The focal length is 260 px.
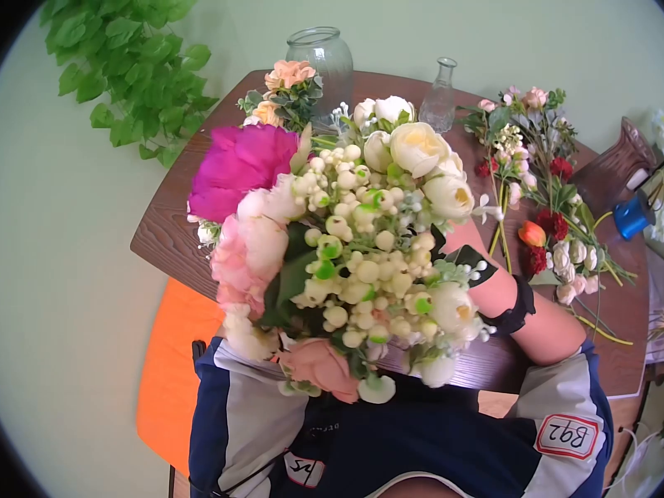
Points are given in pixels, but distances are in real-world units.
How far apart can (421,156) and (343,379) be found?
12.7cm

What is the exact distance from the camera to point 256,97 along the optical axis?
30.3cm

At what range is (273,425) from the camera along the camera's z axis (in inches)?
8.56

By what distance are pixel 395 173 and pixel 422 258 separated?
2.15 inches

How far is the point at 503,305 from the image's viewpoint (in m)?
0.208

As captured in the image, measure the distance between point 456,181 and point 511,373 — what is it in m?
0.323

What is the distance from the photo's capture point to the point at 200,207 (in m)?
0.180

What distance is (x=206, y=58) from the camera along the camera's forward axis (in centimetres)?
45.4

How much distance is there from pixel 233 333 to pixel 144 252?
1.429 ft

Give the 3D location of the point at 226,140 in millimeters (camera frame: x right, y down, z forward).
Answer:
(-79, -79, 163)

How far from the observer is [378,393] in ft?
0.416

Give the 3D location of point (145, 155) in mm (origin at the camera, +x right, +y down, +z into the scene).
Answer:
(-476, -231, 482)

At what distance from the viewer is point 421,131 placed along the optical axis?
123mm

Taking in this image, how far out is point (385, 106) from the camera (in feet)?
0.479

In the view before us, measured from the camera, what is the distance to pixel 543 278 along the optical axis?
0.274 m

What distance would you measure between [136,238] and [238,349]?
0.489 meters

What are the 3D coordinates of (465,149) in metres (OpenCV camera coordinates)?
(0.250, -0.189, 0.405)
